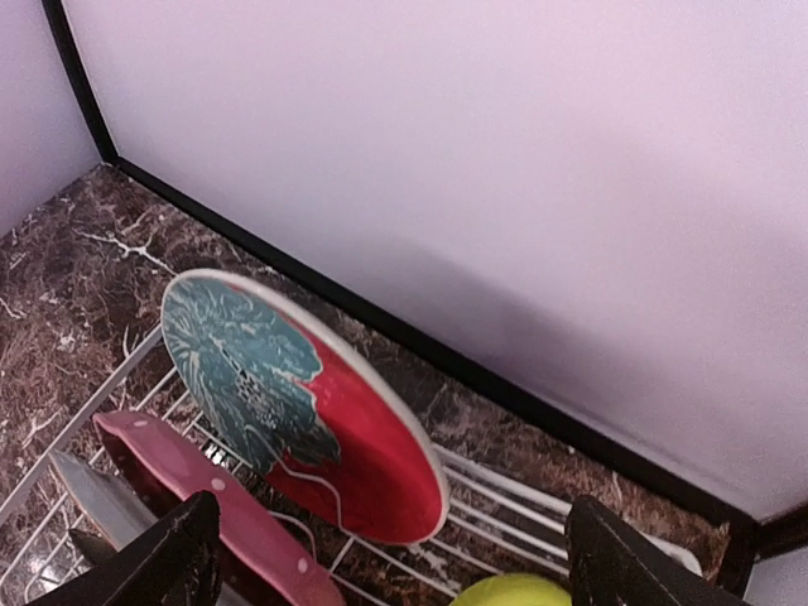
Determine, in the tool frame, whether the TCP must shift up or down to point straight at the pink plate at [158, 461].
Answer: For pointing at the pink plate at [158, 461], the required vertical shift in the gripper frame is down.
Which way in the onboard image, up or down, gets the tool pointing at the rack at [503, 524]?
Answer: To point straight at the rack at [503, 524], the robot's hand shifts in its camera picture down.
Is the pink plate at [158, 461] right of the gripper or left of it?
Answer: The lateral correction needed for the pink plate at [158, 461] is to the left.
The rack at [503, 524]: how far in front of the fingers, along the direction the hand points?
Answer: The fingertips would draw even with the rack at [503, 524] after a forward move of 13.9 centimetres.
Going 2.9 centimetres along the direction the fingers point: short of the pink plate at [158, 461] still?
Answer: Yes
